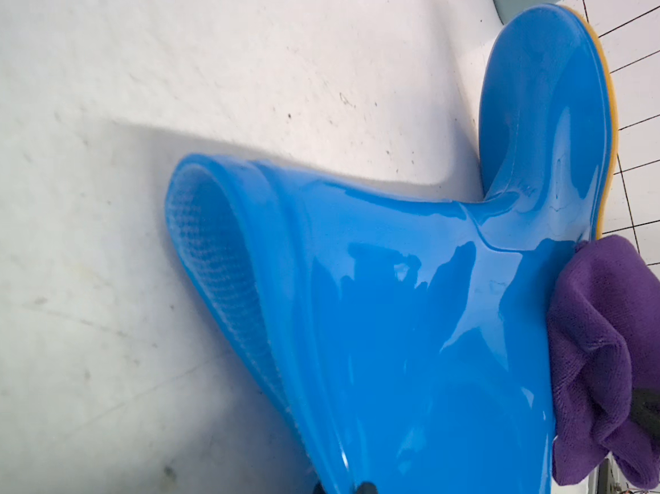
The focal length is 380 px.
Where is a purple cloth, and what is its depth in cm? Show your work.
Location: (619, 339)
Edges: (617, 236), (626, 477)
Span in the image = √((626 − 617)² + (477 − 236)²) = 241 px
True span ≈ 12.8 cm
Distance = focal length × true span / span in the image = 380 × 12.8 / 241 = 20.2 cm
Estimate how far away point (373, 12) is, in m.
0.183
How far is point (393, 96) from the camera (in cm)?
18.4
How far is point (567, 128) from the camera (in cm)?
21.7
